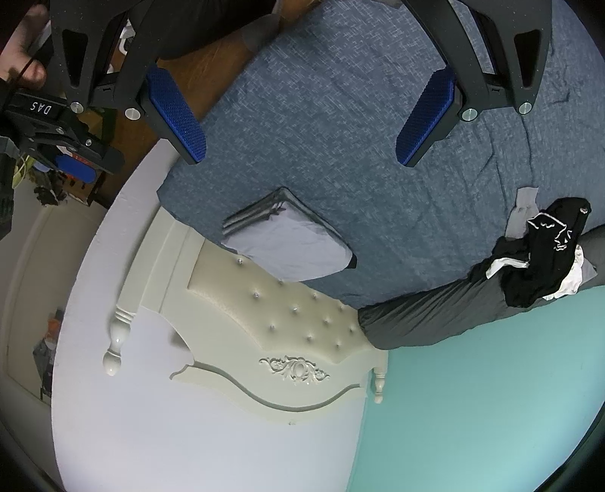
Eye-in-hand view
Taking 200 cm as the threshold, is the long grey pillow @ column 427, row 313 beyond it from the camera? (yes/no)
No
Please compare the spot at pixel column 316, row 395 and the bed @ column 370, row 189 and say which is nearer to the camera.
bed @ column 370, row 189
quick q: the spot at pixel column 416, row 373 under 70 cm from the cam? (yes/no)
No
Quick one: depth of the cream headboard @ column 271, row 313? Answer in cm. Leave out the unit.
84.8
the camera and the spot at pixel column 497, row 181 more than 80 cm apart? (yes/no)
No
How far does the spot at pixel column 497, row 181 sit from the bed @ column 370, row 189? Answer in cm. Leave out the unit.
36.6
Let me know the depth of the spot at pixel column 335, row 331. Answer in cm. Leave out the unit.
104.3
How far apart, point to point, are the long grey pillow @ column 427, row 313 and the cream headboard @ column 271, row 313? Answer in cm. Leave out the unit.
71.4
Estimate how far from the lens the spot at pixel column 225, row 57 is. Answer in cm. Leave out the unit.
67.7
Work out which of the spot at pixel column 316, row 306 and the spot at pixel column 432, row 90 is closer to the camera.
spot at pixel column 432, row 90
